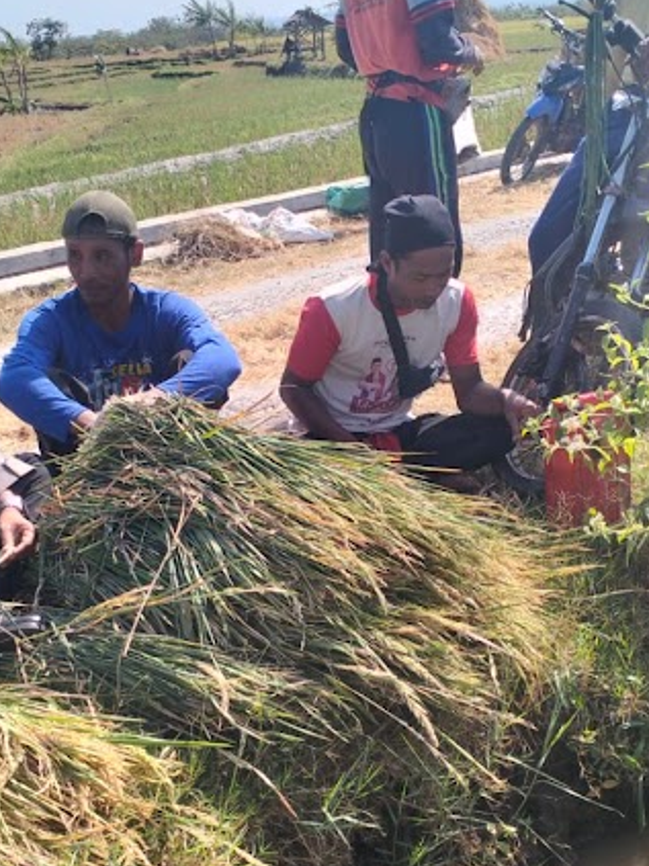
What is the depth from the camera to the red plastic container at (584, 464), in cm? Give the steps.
Edge pixels: (574, 395), (583, 524)
Actual size parallel to the image plane ≈ 36.5 cm
Apparent size = sqrt((583 - 574)^2 + (524 - 395)^2) = 129 px
Focal length ≈ 1210 px
Distance from the camera = focal length * actual size / apparent size = 1210 * 36.5 / 129 = 342.4 cm
